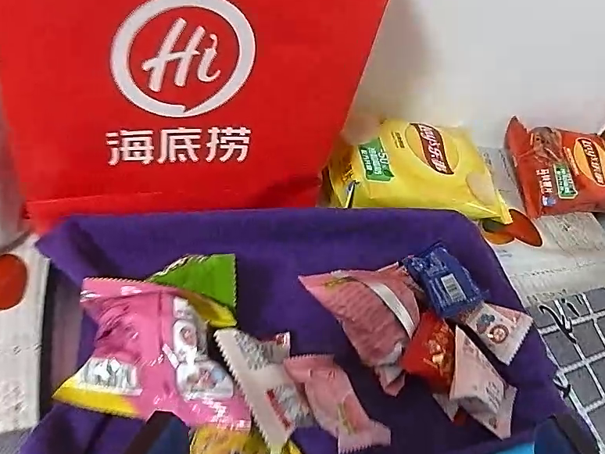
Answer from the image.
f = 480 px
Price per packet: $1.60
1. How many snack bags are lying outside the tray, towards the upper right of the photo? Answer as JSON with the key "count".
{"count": 2}
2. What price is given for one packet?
The price given for one packet is $1.60.
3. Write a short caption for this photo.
Colourful wrapped snacks lie in a purple tray on a table.
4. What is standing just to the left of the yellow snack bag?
A large red bag with white writing is standing just to its left.
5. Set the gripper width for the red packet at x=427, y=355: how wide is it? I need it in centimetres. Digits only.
3.3
